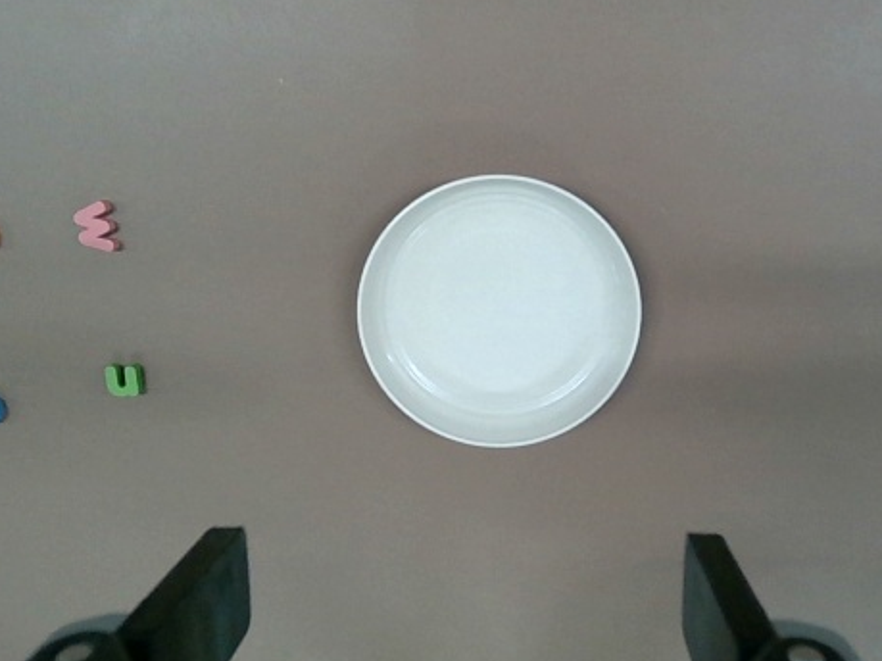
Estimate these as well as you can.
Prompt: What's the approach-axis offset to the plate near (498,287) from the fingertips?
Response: Looking down the gripper's axis, the fingertips are behind the plate near (498,287) by 0.375 meters.

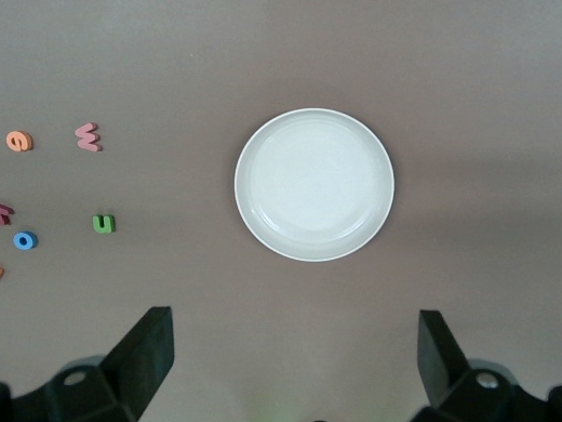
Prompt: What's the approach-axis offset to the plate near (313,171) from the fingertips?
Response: Looking down the gripper's axis, the fingertips are behind the plate near (313,171) by 0.375 meters.

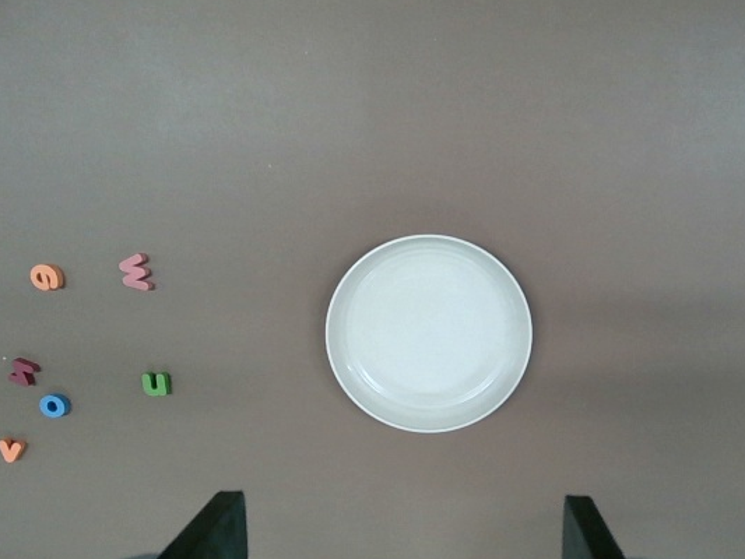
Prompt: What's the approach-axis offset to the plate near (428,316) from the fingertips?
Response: Looking down the gripper's axis, the fingertips are behind the plate near (428,316) by 0.374 meters.

